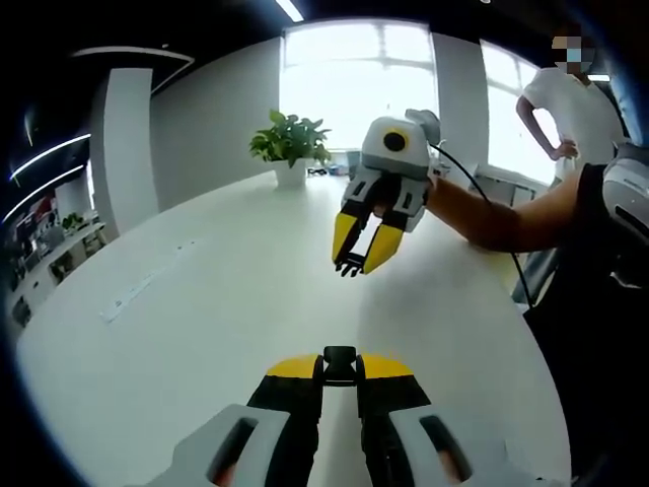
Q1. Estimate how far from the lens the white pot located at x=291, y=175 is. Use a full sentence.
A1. The z-distance from the camera to the white pot located at x=291, y=175 is 89.3 cm.

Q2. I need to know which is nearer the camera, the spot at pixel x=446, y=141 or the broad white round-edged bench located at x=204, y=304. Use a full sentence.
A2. In the depth comparison of the spot at pixel x=446, y=141 and the broad white round-edged bench located at x=204, y=304, the closer one is the broad white round-edged bench located at x=204, y=304.

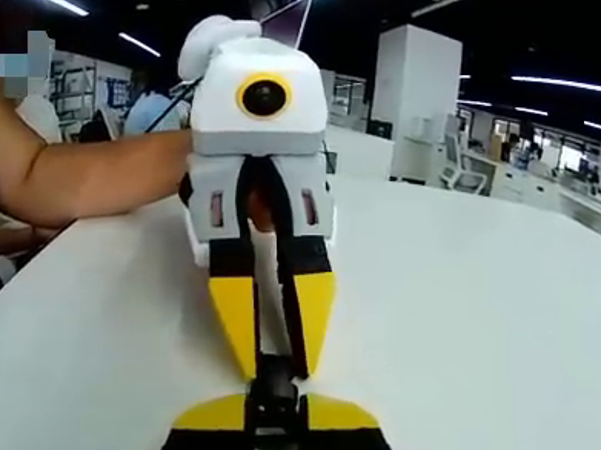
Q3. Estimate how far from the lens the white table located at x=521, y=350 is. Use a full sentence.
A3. The z-distance from the camera to the white table located at x=521, y=350 is 16.9 cm.

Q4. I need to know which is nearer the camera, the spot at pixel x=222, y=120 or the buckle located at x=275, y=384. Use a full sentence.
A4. In the depth comparison of the spot at pixel x=222, y=120 and the buckle located at x=275, y=384, the closer one is the buckle located at x=275, y=384.

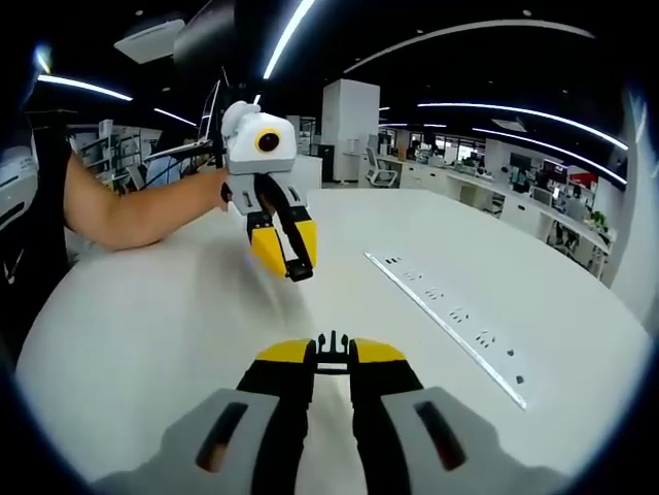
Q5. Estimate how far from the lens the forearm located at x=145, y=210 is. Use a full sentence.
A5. The z-distance from the camera to the forearm located at x=145, y=210 is 26.9 cm.

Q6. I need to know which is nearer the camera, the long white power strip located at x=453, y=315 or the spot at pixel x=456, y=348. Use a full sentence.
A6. In the depth comparison of the long white power strip located at x=453, y=315 and the spot at pixel x=456, y=348, the closer one is the spot at pixel x=456, y=348.

